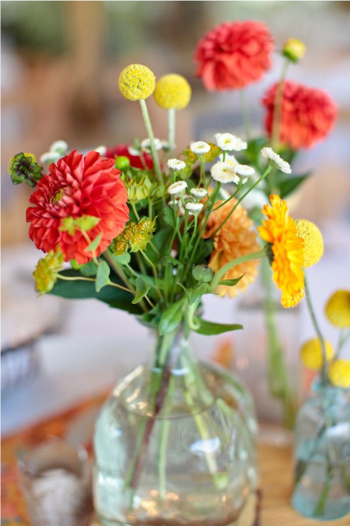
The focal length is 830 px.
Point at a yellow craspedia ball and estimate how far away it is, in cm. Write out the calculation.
Position in the image: (310, 241)
Edge pixels: (305, 219), (314, 264)
Size in the image = sqrt((314 - 305)^2 + (264 - 219)^2) = 46 px
Physical size: about 3.2 cm
Depth = focal length * physical size / size in the image = 830 * 3.2 / 46 = 57.7 cm
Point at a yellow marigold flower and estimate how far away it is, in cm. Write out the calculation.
Position in the image: (284, 251)
Edge pixels: (273, 195), (295, 305)
Size in the image = sqrt((295 - 273)^2 + (305 - 195)^2) = 112 px
Physical size: about 7.2 cm
Depth = focal length * physical size / size in the image = 830 * 7.2 / 112 = 53.4 cm
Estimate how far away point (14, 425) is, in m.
0.85
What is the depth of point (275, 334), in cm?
84.1
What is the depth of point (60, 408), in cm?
88.2
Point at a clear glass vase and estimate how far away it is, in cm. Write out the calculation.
Position in the image: (175, 443)
Edge pixels: (153, 524), (188, 342)
Size in the image = sqrt((188 - 153)^2 + (524 - 342)^2) = 185 px
Physical size: about 15.2 cm
Depth = focal length * physical size / size in the image = 830 * 15.2 / 185 = 68.2 cm
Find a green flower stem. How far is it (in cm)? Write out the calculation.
Position in the image: (317, 330)
Edge pixels: (304, 269), (326, 383)
Size in the image = sqrt((326 - 304)^2 + (383 - 269)^2) = 116 px
Physical size: about 9.1 cm
Depth = focal length * physical size / size in the image = 830 * 9.1 / 116 = 65.1 cm
